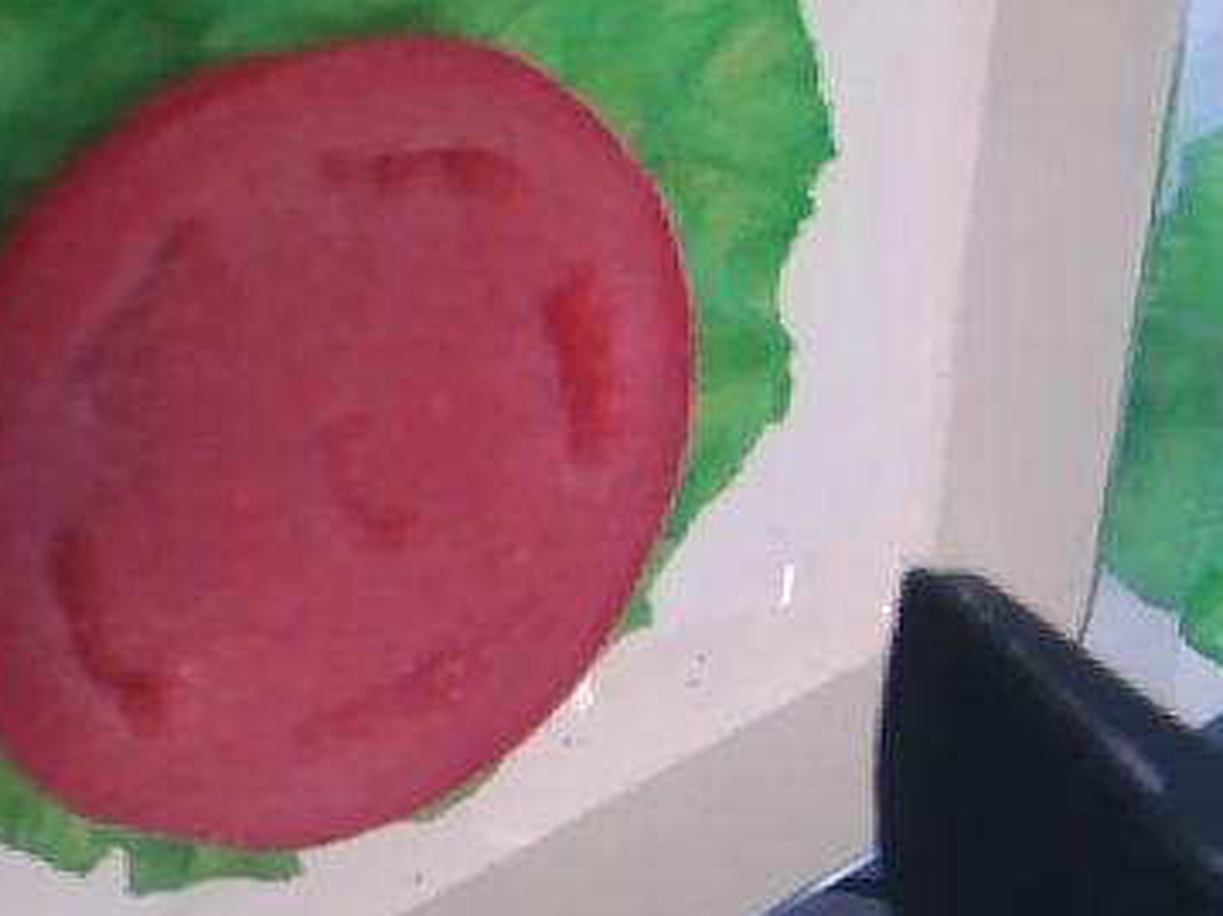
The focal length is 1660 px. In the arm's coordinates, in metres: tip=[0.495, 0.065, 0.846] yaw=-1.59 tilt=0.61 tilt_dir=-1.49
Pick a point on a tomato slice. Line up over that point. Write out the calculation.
Tomato slice: at (321, 430)
Going straight down, the gripper lands at: (205, 468)
Offset right in the image ≈ 0.012 m
Offset up in the image ≈ 0.001 m
Image right, in the arm's axes = (cos(yaw), sin(yaw)) = (cos(-1.59), sin(-1.59)) = (-0.019, -1.000)
Image up, in the arm's axes = (-sin(yaw), cos(yaw)) = (1.000, -0.019)
Move = offset right · image right + offset up · image up = 0.012 · (-0.019, -1.000) + 0.001 · (1.000, -0.019) = (0.001, -0.012) m
Goal = tip + move = (0.495, 0.065) + (0.001, -0.012) = (0.496, 0.053) m
Distance to move = √(0.001² + (-0.012)²) = 0.012 m
Already lined up (within 0.02 m)? 0.012 < 0.02, so yes
